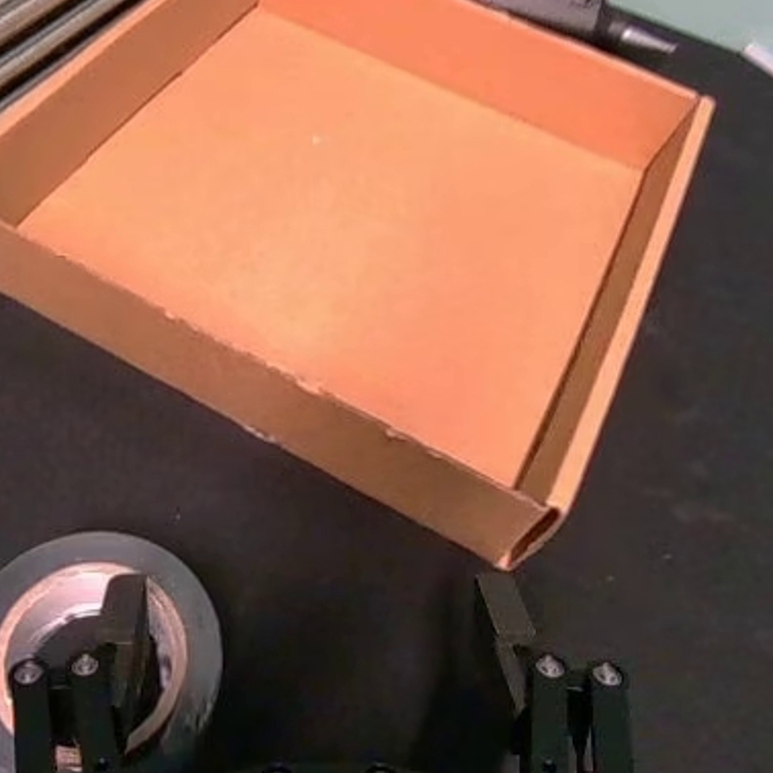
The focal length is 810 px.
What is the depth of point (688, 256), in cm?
30.8
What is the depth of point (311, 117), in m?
0.328
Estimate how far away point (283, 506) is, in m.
0.230
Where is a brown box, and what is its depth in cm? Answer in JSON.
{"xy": [367, 211], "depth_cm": 30.0}
